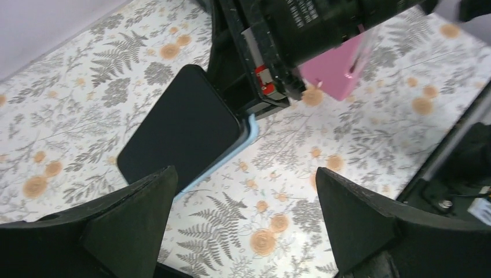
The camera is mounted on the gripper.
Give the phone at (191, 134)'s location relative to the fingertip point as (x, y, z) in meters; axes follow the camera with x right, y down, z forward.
-0.041, -0.024, 0.047
